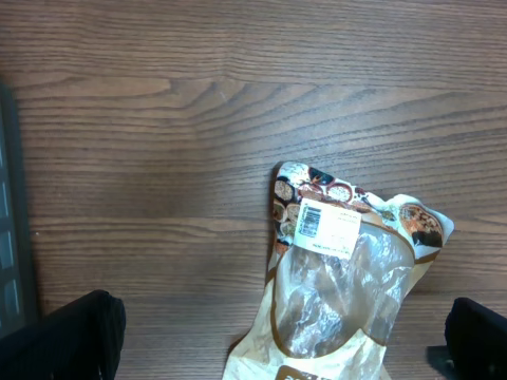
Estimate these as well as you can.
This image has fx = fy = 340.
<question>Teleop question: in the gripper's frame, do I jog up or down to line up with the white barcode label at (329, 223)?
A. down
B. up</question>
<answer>A</answer>
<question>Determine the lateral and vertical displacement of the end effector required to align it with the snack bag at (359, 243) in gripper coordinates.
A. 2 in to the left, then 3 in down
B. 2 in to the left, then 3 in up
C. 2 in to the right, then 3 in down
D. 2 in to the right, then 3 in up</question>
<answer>C</answer>
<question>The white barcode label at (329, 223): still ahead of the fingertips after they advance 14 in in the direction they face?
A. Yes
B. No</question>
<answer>B</answer>
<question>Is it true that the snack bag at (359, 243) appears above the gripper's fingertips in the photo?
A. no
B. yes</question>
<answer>B</answer>
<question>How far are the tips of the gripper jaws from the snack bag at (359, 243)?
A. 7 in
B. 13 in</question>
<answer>A</answer>
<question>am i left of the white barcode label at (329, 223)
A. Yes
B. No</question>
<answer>A</answer>
